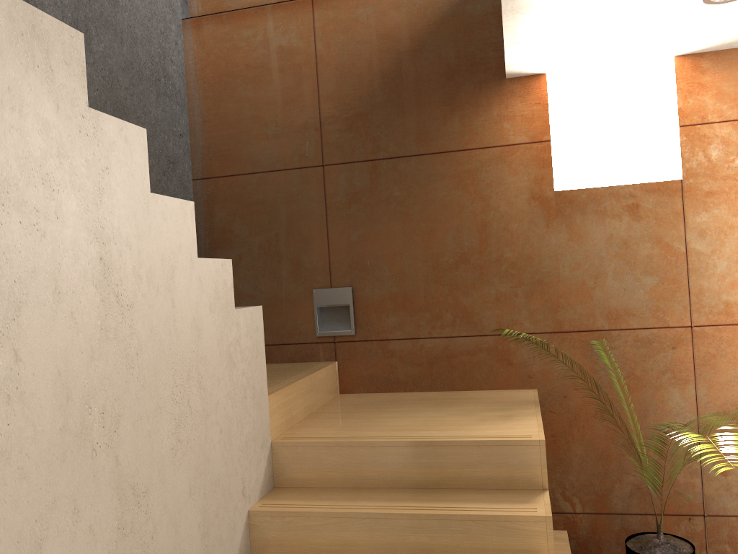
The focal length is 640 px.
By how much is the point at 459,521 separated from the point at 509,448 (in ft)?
1.14

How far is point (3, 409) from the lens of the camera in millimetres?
1249

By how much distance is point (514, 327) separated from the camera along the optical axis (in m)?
3.29

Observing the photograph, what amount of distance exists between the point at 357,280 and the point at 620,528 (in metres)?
1.83

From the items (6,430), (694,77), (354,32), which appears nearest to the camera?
(6,430)

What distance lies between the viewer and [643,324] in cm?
315

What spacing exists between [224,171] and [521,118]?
166 cm

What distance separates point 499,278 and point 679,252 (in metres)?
0.87

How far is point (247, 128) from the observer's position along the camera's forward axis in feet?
11.9

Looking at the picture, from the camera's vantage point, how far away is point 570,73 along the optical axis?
3271mm

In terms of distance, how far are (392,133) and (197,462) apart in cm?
208

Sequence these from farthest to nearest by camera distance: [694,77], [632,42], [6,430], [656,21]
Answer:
1. [694,77]
2. [632,42]
3. [656,21]
4. [6,430]

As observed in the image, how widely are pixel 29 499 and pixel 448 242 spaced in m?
2.43

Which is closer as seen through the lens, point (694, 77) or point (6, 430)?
point (6, 430)

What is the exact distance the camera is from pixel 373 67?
11.3 feet

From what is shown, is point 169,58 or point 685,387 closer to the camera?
point 685,387

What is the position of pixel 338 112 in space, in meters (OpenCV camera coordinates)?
(-0.17, -0.90, 3.49)

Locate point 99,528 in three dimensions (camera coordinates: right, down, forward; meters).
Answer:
(-0.63, 0.59, 1.50)

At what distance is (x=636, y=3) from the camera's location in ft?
8.03

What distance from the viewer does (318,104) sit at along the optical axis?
352cm

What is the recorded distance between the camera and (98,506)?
1503mm

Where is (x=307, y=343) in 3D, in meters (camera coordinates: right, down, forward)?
(-0.34, 0.37, 3.54)
